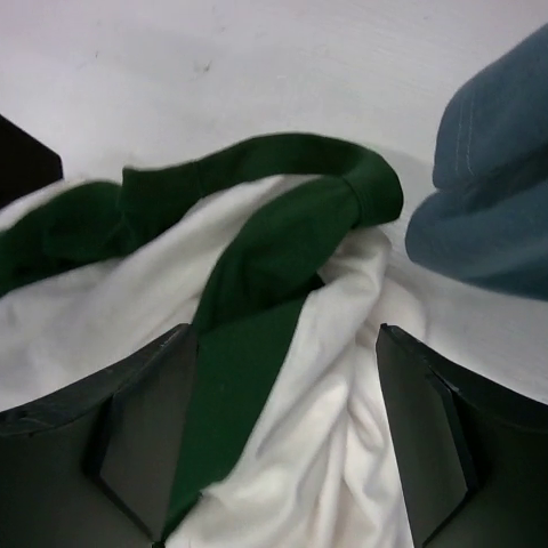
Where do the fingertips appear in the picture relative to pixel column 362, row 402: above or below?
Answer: above
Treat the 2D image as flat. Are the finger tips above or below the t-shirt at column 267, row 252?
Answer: below
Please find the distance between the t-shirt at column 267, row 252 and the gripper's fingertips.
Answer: 0.088 meters
